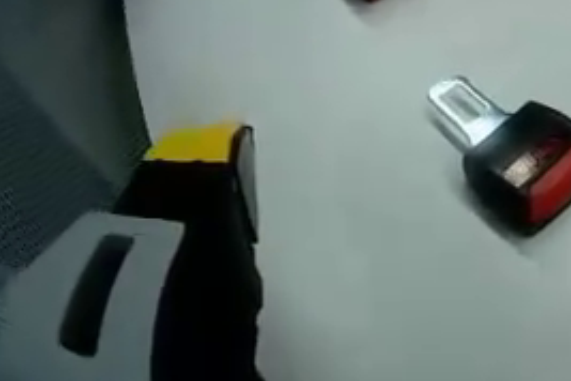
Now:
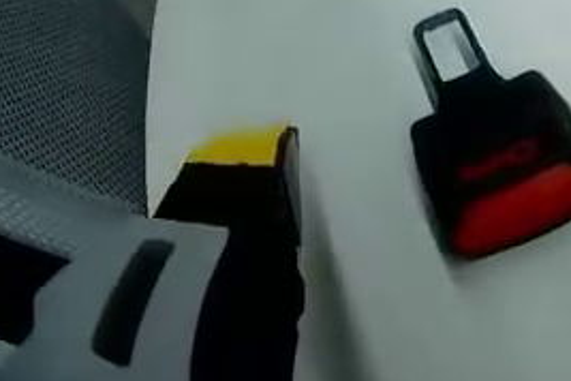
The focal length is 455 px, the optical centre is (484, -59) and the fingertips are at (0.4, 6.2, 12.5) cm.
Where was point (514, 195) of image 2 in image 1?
[553, 174]
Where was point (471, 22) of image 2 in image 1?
[471, 81]
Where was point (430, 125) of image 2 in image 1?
[477, 149]
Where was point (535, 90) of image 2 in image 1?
[538, 109]
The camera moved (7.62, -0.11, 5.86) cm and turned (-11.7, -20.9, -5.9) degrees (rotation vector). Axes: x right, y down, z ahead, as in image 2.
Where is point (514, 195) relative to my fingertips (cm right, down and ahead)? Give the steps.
In image 1: (553, 174)
Lens distortion: noticeable, but triangulation still works here
Without the rotation = (553, 174) rotated by (11.7, 20.9, 5.9) degrees = (705, 100)
Shift in x = 705 - 514 = 191 px
Pixels from centre = 705 - 484 = 221 px
Depth = (focal length × move right - pixels from centre × move ahead) / shift = (455 × 7.62 - 221 × 5.86) / 191 = (3467.1 - 1295.06) / 191 = 2172.04 / 191 = 11.4 cm
Right of the camera ≈ 0.9 cm
Down from the camera ≈ 7.2 cm
From the fingertips = (right, down, depth) - fingertips = (0.9, 7.2, 11.4) - (0.4, 6.2, 12.5) = (0.5, 1.0, -1.1) cm
Between the fingers? maybe
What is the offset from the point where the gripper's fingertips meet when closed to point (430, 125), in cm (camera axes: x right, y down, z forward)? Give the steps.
In image 1: (477, 149)
Lens distortion: noticeable, but triangulation still works here
Without the rotation = (477, 149) rotated by (11.7, 20.9, 5.9) degrees = (627, 59)
Shift in x = 627 - 430 = 197 px
Pixels from centre = 627 - 484 = 143 px
Depth = (focal length × move right - pixels from centre × move ahead) / shift = (455 × 7.62 - 143 × 5.86) / 197 = (3467.1 - 837.98) / 197 = 2629.12 / 197 = 13.3 cm
Right of the camera ≈ -1.7 cm
Down from the camera ≈ 5.8 cm
From the fingertips = (right, down, depth) - fingertips = (-1.7, 5.8, 13.3) - (0.4, 6.2, 12.5) = (-2.1, -0.4, 0.8) cm
Between the fingers? maybe
